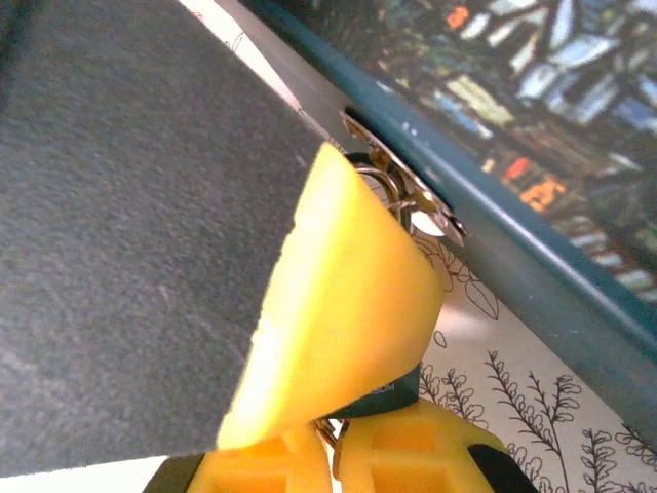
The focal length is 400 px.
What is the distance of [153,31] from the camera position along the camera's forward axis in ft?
0.123

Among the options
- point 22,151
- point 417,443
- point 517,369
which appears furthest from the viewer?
point 517,369

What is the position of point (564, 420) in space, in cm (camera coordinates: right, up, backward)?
(5.5, -4.2, -9.4)

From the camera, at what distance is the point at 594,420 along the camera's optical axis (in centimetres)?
9.2

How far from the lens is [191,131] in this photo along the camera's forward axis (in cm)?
3.9

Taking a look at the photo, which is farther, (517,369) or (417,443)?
(517,369)

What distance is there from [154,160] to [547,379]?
10.1 centimetres

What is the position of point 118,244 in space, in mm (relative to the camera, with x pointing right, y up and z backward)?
(-20, 0, -38)

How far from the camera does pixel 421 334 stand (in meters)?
0.064

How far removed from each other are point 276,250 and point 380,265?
0.53 inches

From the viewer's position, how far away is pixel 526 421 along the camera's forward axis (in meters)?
0.097

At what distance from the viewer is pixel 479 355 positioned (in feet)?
0.343

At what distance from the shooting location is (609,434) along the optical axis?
0.298 feet

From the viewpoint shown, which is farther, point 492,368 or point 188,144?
point 492,368

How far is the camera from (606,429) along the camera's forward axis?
0.300 ft

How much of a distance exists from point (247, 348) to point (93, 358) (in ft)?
0.048
